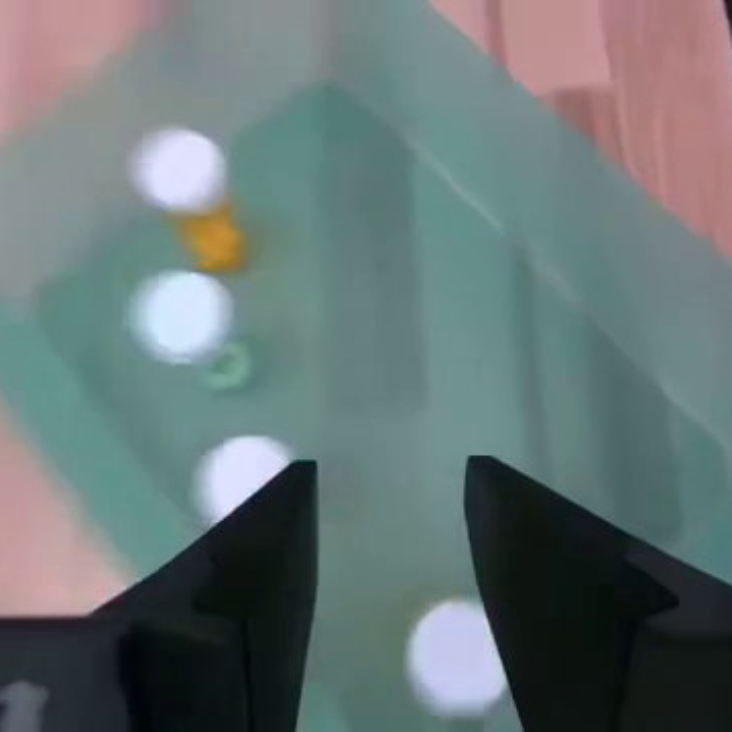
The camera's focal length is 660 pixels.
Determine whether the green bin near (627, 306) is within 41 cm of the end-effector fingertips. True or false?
True
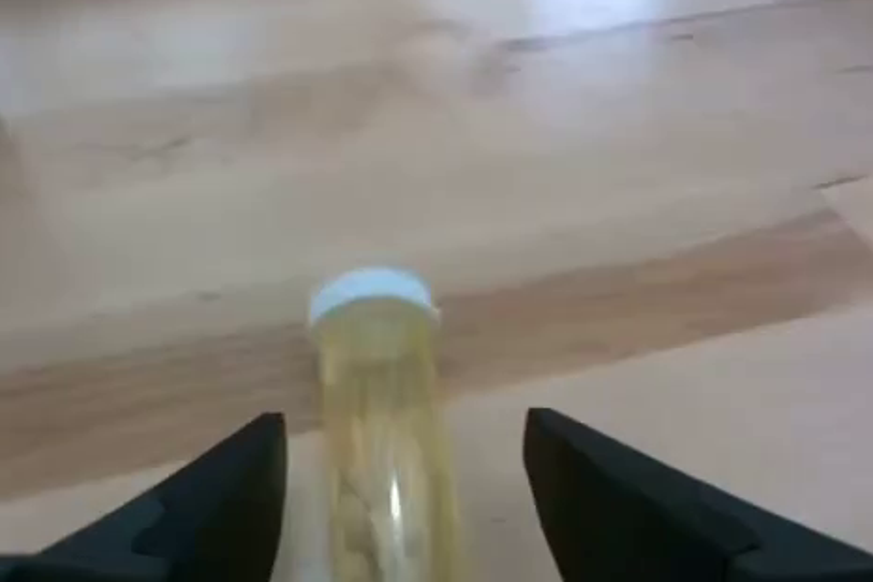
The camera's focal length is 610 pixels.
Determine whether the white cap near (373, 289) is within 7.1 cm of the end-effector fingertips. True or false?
True
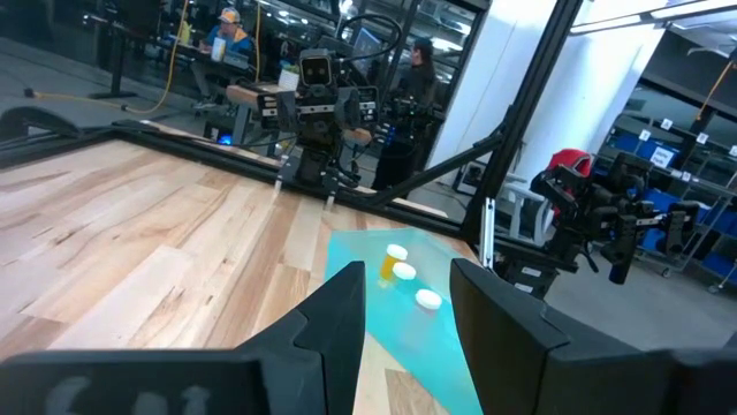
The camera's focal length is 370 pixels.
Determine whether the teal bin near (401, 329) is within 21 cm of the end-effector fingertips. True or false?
False
